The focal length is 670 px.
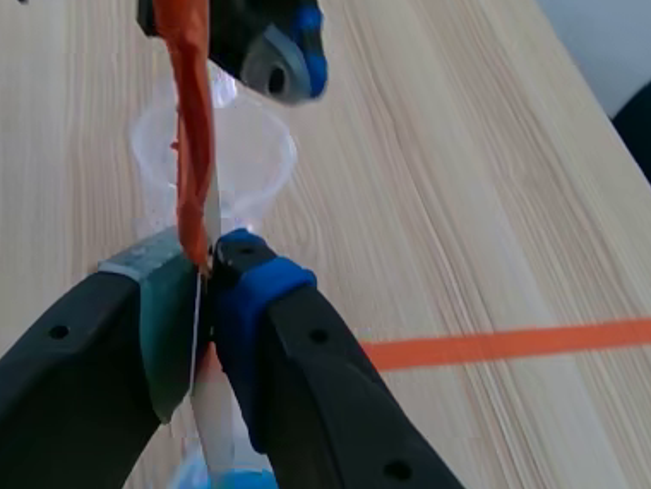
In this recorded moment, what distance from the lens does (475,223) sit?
0.525 m

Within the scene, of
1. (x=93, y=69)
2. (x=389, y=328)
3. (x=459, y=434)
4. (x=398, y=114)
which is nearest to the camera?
(x=459, y=434)

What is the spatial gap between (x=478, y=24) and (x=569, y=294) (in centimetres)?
31.3

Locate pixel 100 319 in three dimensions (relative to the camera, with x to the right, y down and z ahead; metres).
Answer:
(-0.031, 0.010, 0.089)

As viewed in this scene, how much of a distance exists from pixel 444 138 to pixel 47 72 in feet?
1.078

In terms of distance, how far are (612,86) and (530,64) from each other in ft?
1.709

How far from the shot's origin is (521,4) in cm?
72.6

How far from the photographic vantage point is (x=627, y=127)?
75.0cm

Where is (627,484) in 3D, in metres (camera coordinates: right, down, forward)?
(0.187, 0.149, 0.428)

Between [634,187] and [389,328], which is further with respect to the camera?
[634,187]

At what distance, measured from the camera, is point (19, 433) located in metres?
0.070

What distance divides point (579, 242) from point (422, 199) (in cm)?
12.9

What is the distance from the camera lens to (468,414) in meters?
0.430

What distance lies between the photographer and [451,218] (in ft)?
1.717

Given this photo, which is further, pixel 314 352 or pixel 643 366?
pixel 643 366

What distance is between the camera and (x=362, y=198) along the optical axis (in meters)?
0.514

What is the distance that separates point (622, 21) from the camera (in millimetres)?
1044
